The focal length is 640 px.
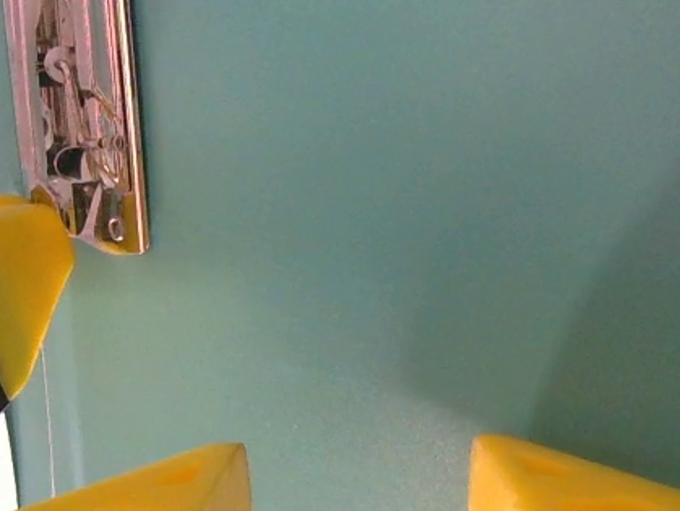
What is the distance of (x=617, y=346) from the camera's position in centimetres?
8.3

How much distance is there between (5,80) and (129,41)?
0.188ft

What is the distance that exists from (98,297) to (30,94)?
2.01 inches

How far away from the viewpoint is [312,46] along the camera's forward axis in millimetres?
104

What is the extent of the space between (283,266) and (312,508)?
4.8cm

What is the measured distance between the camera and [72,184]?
0.477ft

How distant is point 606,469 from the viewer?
0.078 meters

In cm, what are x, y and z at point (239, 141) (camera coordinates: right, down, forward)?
(-1.9, -2.1, 11.9)

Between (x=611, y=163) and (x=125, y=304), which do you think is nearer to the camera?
(x=611, y=163)

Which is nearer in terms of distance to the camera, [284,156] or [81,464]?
[284,156]

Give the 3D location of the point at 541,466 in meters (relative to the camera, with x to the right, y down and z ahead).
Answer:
(0.026, 0.027, 0.081)

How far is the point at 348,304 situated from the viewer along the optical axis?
0.360ft

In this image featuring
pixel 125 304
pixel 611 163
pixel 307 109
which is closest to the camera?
pixel 611 163

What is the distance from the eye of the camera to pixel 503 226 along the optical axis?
0.090 meters

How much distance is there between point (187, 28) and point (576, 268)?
0.280 feet

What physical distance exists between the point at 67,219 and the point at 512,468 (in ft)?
0.377

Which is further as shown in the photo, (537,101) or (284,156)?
(284,156)

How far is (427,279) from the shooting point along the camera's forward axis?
0.099 m

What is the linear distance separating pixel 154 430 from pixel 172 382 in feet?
0.054

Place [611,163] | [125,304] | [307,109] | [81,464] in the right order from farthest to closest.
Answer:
[81,464] → [125,304] → [307,109] → [611,163]

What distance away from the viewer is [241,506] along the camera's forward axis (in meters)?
0.090

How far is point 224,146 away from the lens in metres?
0.121

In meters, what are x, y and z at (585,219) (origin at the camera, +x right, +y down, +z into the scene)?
(0.032, -0.005, 0.083)
